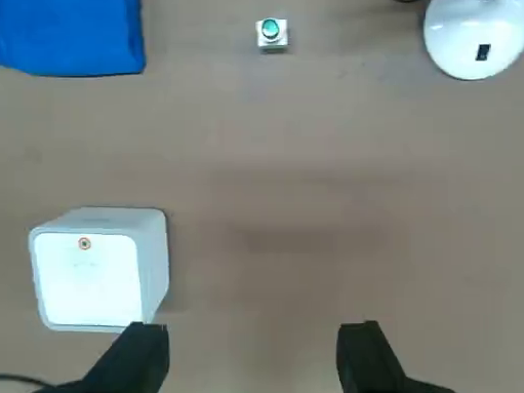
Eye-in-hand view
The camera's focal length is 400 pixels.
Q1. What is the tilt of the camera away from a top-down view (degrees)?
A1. Approx. 15°

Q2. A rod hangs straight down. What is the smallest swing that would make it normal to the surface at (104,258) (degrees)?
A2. Approx. 1°

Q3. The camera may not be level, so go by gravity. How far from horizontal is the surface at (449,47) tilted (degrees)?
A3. Approx. 13°

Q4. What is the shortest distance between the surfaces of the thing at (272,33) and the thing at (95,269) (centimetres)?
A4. Approx. 26.7 cm

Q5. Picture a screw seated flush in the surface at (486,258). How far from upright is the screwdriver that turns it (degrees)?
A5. Approx. 0°

